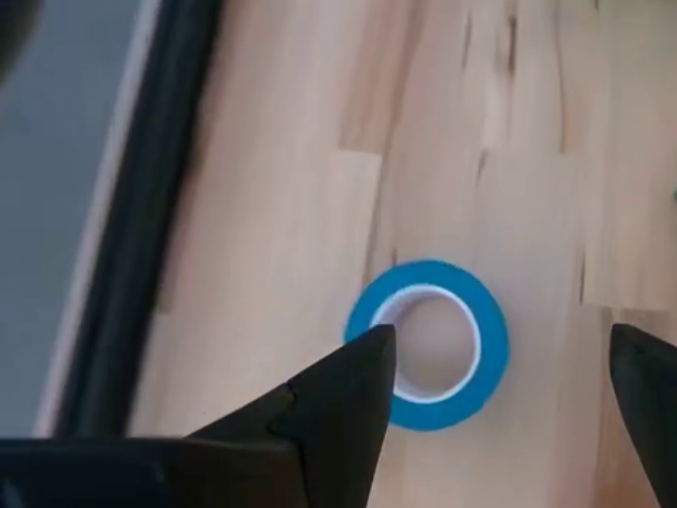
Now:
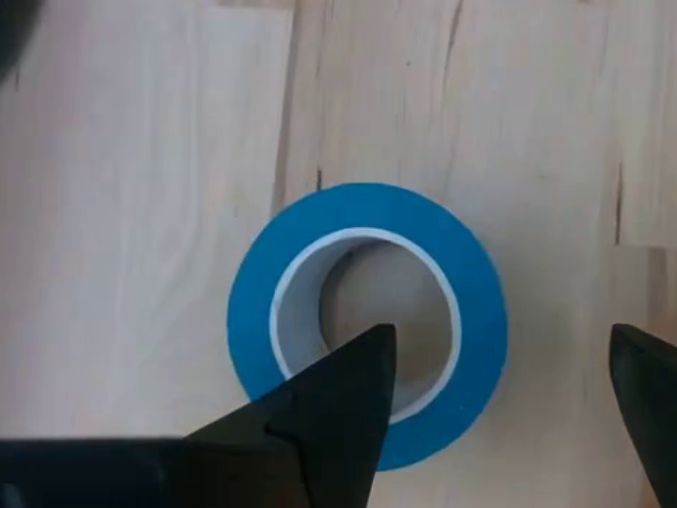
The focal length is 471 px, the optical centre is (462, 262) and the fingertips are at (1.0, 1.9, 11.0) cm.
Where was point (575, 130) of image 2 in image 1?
[556, 232]
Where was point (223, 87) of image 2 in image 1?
[335, 200]
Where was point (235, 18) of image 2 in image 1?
[346, 157]
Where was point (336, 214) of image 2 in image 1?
[405, 278]
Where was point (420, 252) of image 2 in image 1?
[456, 299]
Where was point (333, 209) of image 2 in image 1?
[403, 275]
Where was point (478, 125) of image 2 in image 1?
[496, 226]
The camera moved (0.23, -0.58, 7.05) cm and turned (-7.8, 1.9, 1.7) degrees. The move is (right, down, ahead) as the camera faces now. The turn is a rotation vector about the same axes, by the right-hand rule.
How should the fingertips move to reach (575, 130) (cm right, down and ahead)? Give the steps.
Same point in image 1: (556, 232)
Lens distortion: small
Corrected for the turn = (556, 232) rotated by (7.8, -1.9, -1.7) degrees = (540, 164)
Disparity in x = 540 − 575 = -35 px
Pixels from centre = 540 − 462 = 78 px
Depth = (focal length × move right − pixels from centre × move ahead) / disparity = (471 × 0.23 − 78 × 7.05) / (-35) = (108.33 − 549.9) / (-35) = -441.57 / (-35) = 12.6 cm
Right of the camera = (x − centre x) × depth / focal length = (575 − 462) × 12.6 / 471 = 3.0 cm
Down from the camera = (y − centre y) × depth / focal length = (130 − 262) × 12.6 / 471 = -3.5 cm
From the fingertips = (right, down, depth) − fingertips = (3.0, -3.5, 12.6) − (1.0, 1.9, 11.0) = (2.0, -5.4, 1.6) cm
Between the fingers? no
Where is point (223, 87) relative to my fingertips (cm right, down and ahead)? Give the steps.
Same point in image 1: (335, 200)
Lens distortion: small
Corrected for the turn = (335, 200) rotated by (7.8, -1.9, -1.7) degrees = (311, 136)
Disparity in x = 311 − 223 = 88 px
Pixels from centre = 311 − 462 = -151 px
Depth = (focal length × move right − pixels from centre × move ahead) / disparity = (471 × 0.23 − (-151) × 7.05) / 88 = (108.33 − (-1064.55)) / 88 = 1172.88 / 88 = 13.3 cm
Right of the camera = (x − centre x) × depth / focal length = (223 − 462) × 13.3 / 471 = -6.7 cm
Down from the camera = (y − centre y) × depth / focal length = (87 − 262) × 13.3 / 471 = -4.9 cm
From the fingertips = (right, down, depth) − fingertips = (-6.7, -4.9, 13.3) − (1.0, 1.9, 11.0) = (-7.7, -6.8, 2.3) cm
Between the fingers? no
